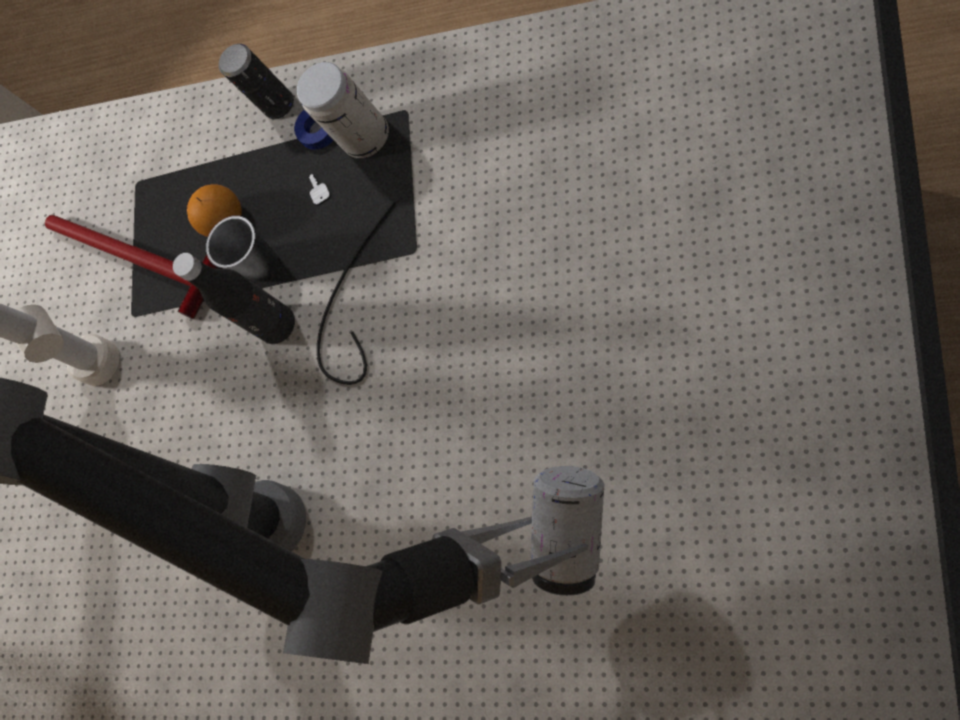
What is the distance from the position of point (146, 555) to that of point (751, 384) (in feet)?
2.790

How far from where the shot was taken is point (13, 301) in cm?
178.0

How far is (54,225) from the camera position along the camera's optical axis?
1764mm

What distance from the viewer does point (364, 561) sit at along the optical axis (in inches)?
56.77

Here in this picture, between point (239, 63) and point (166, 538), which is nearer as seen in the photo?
point (166, 538)

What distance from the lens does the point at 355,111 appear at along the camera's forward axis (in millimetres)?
1533

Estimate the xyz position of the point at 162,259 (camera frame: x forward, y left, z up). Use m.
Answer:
(1.672, 0.473, 0.150)

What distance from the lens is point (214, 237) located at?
1.580 m

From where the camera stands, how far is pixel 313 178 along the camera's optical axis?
1.646 metres

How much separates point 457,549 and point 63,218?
39.69 inches

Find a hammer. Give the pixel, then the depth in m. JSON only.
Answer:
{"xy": [131, 256], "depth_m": 1.692}

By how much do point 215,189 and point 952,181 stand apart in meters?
1.339

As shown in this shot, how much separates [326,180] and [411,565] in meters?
0.743

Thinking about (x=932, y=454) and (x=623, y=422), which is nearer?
(x=932, y=454)

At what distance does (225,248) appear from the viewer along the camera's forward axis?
1.601m

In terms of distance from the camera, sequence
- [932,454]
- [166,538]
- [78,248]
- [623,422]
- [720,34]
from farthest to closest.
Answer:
[78,248] → [720,34] → [623,422] → [932,454] → [166,538]

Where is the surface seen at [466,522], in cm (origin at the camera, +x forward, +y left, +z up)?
(141.0, 1.7, -20.4)

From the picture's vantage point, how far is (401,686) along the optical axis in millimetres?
1376
